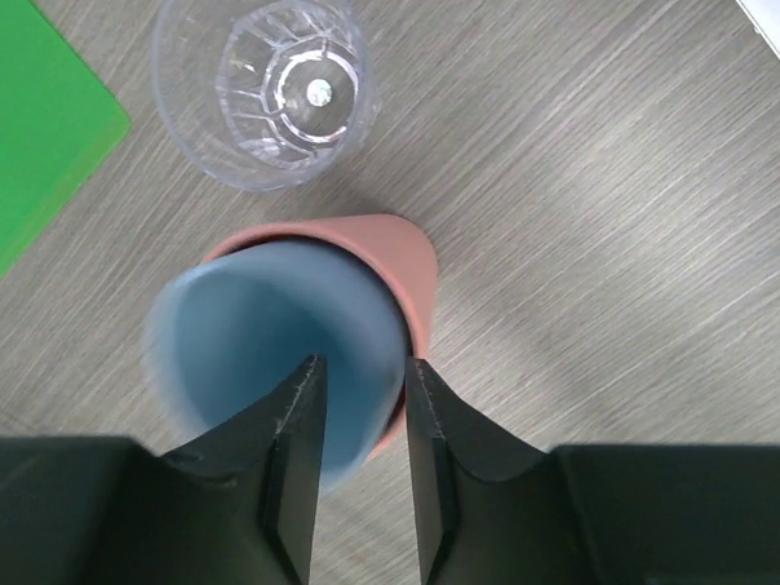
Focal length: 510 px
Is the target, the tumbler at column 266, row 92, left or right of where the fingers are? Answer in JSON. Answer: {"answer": "left"}
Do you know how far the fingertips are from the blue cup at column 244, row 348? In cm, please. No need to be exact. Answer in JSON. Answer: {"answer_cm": 4}
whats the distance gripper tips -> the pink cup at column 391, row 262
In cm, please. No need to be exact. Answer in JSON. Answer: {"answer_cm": 4}
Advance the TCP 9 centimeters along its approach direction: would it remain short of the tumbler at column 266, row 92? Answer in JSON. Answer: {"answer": true}
